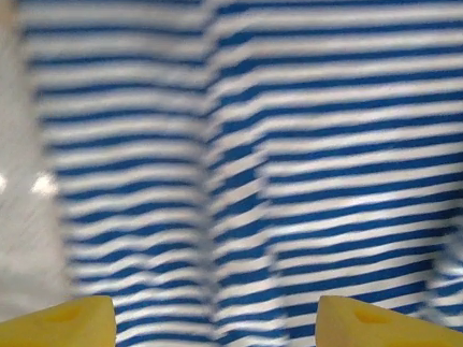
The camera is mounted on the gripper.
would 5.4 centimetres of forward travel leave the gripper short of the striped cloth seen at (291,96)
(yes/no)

yes

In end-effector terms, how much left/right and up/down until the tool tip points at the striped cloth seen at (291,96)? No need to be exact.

Move 3 centimetres to the right and 3 centimetres up.

